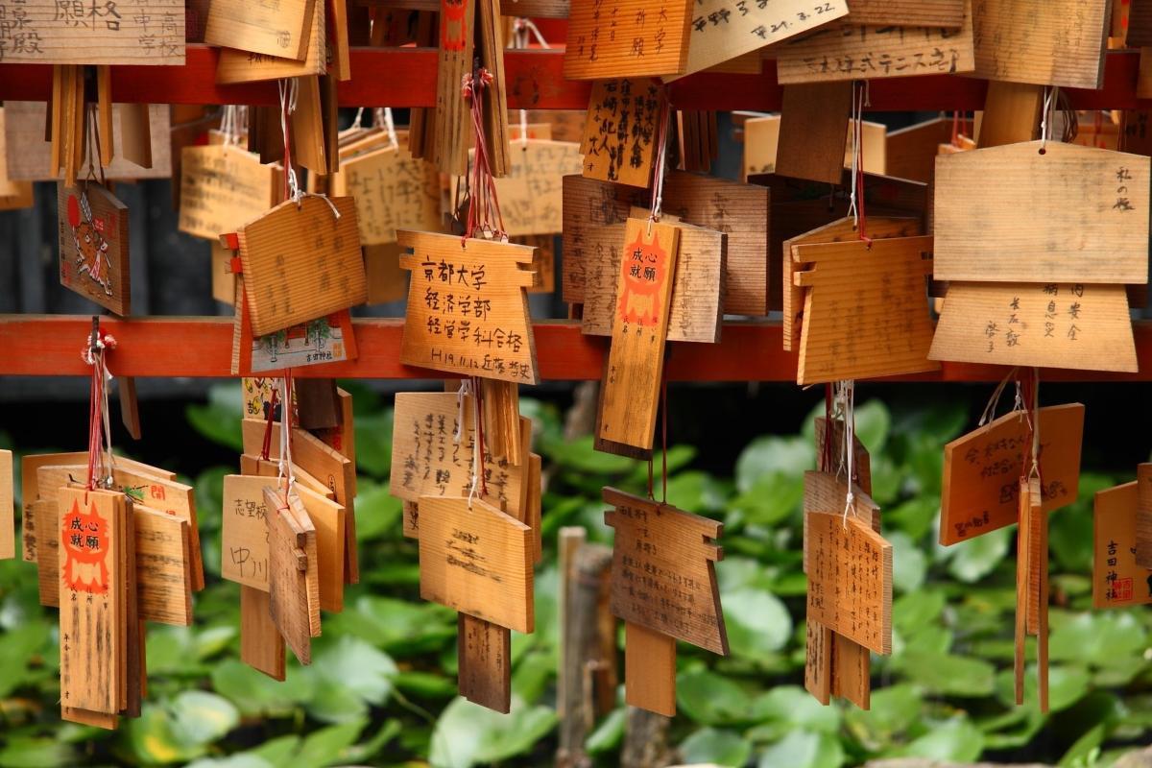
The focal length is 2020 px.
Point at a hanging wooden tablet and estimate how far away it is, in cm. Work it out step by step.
Location: (637, 339)
Opposite edges: (623, 454), (653, 224)
Size in pixels = √((653 - 623)² + (454 - 224)²) = 232 px
Actual size ≈ 13.2 cm
Depth = focal length × actual size / size in pixels = 2020 × 13.2 / 232 = 114.9 cm
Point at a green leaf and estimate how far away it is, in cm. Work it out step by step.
Location: (795, 709)
Opposite edges: (756, 700), (839, 721)
Size in pixels = √((839 - 756)² + (721 - 700)²) = 86 px
Actual size ≈ 9.6 cm
Depth = focal length × actual size / size in pixels = 2020 × 9.6 / 86 = 225.5 cm
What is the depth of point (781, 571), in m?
2.580
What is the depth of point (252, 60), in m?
1.117
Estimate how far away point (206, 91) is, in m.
1.143
